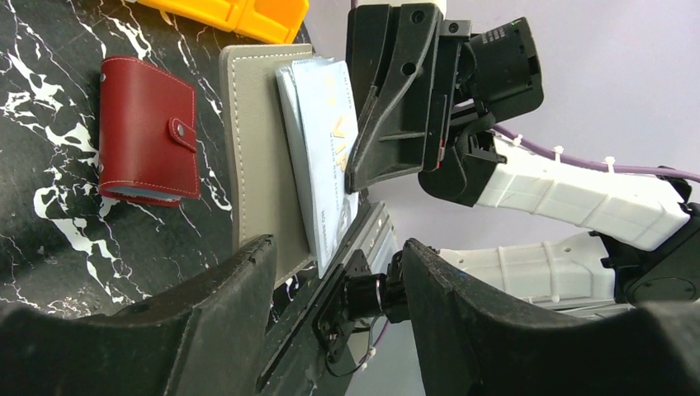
Query: how far apart the pale silvery card at 326,144 and the surface at 610,35
Round it.
Result: About 0.60 m.
Query: closer one? the pale silvery card at 326,144 / the surface at 190,242
Result: The pale silvery card at 326,144.
Query: the surface at 318,153 vs the surface at 465,161, which is further away
Result: The surface at 465,161.
Query: I'd like to know the distance between the surface at 318,153 and the surface at 391,268. Round it.
Result: About 0.39 m.
Query: What's the z-distance of the surface at 218,302 from the camera? Round it.
Result: About 0.08 m.
Query: Along the camera's optical axis, how much farther is the surface at 549,142 than the surface at 391,268? Round it.
Result: About 0.11 m.
Query: Camera-to-surface at 610,35 range? Round it.
Result: About 0.53 m.
